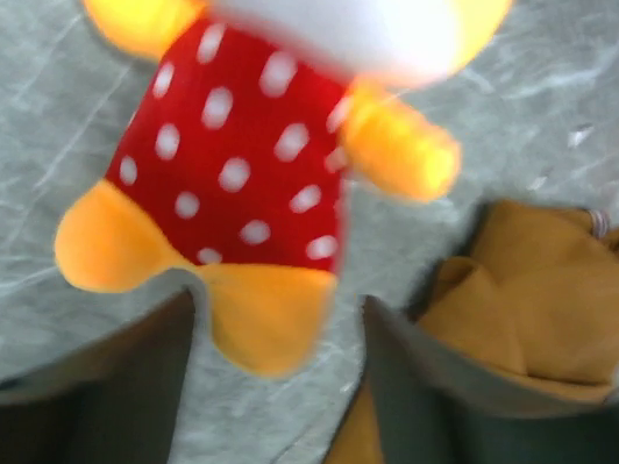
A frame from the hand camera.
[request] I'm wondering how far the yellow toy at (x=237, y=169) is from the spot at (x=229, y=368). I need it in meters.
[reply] 0.142 m
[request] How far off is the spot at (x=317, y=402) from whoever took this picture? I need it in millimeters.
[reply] 285 mm
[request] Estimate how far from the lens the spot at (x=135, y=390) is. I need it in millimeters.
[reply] 91 mm
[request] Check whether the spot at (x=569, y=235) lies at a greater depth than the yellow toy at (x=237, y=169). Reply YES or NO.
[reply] YES
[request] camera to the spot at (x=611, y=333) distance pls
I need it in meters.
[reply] 0.283 m
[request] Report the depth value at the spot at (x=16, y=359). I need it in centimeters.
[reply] 19.1 cm
